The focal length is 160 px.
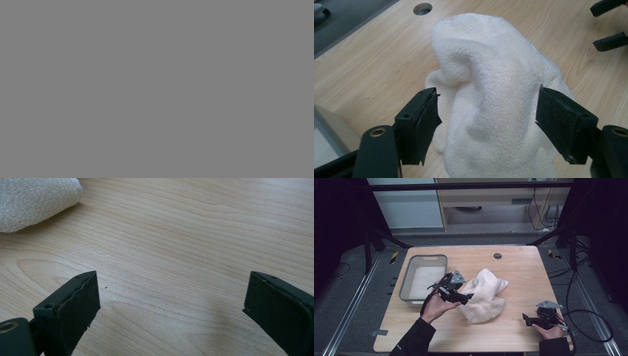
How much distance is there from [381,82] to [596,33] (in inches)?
17.14

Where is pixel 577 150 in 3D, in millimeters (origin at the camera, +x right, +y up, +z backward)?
(47, -27, -71)

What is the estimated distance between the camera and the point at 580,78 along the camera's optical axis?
0.276m

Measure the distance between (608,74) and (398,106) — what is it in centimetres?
36.7

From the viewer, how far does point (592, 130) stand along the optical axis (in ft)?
0.219

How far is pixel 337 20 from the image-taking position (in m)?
1.391

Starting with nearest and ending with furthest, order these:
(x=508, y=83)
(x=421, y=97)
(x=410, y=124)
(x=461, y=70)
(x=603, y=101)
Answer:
(x=410, y=124)
(x=421, y=97)
(x=508, y=83)
(x=461, y=70)
(x=603, y=101)

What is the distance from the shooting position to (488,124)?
0.564 ft

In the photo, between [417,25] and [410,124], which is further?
[417,25]

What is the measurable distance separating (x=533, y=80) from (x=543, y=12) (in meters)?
0.261

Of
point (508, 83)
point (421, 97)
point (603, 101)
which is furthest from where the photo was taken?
point (603, 101)

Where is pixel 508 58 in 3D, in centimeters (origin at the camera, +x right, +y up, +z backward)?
(4.2, 3.5, -18.0)

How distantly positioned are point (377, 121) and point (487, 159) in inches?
7.89

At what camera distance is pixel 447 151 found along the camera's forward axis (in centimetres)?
20.6

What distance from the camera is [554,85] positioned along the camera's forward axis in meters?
0.203

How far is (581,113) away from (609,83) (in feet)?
0.888

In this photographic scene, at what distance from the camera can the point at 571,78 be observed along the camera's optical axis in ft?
0.909

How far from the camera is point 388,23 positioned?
0.386 m

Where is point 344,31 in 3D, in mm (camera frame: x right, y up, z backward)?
(-1048, 477, -1321)

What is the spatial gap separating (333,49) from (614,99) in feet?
1.838

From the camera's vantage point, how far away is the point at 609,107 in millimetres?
248

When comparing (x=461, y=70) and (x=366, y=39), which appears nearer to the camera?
(x=461, y=70)

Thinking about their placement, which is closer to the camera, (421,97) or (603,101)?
(421,97)
